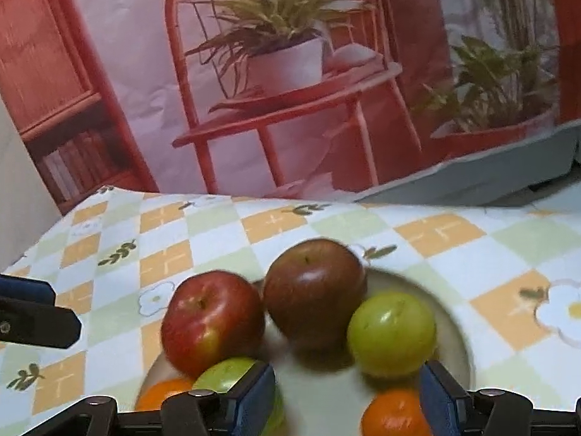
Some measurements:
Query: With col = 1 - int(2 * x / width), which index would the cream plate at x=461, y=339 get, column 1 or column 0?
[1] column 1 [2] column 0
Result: 2
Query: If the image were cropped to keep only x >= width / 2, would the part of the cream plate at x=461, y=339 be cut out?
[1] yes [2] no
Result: 2
